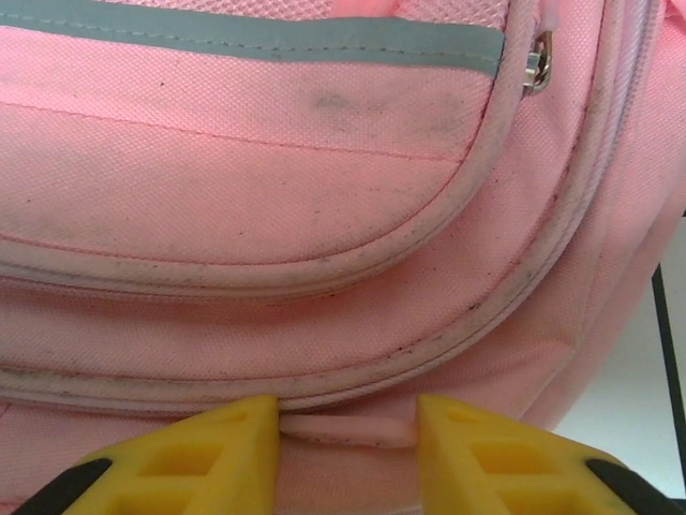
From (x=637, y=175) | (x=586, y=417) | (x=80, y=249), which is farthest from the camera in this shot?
(x=586, y=417)

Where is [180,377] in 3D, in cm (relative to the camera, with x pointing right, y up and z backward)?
(-3.5, -2.5, -9.1)

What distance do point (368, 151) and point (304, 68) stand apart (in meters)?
0.02

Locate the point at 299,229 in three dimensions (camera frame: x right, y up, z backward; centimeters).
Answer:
(-0.8, 0.6, -8.1)

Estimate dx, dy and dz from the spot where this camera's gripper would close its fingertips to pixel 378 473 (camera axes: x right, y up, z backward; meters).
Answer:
(0.007, -0.015, -0.003)

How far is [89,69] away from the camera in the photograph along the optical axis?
0.09 meters

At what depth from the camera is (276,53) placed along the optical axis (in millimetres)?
87

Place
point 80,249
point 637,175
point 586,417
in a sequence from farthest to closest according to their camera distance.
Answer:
point 586,417, point 637,175, point 80,249

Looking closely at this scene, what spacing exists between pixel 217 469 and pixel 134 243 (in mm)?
46

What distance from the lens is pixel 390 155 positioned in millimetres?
83

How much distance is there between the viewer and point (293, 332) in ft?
0.30

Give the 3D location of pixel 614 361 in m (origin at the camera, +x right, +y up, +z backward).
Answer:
(0.096, -0.035, -0.147)

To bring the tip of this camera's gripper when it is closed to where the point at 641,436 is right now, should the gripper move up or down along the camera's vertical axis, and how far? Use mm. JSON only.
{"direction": "down", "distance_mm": 25}

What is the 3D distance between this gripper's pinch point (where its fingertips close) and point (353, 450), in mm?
10

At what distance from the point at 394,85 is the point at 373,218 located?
28 mm

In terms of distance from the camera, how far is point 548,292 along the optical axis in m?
0.10

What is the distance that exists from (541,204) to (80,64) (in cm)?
10.4

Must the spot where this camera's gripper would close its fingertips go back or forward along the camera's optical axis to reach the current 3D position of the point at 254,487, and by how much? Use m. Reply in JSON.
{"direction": "back", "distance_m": 0.021}

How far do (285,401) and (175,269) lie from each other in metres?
0.04

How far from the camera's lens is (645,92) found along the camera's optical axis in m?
0.10

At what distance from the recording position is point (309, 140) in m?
0.09

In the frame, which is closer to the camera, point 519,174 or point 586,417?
point 519,174

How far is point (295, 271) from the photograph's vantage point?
0.261 ft

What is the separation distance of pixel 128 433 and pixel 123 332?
0.081 ft

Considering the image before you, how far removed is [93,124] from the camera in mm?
87

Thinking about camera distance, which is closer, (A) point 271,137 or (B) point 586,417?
(A) point 271,137
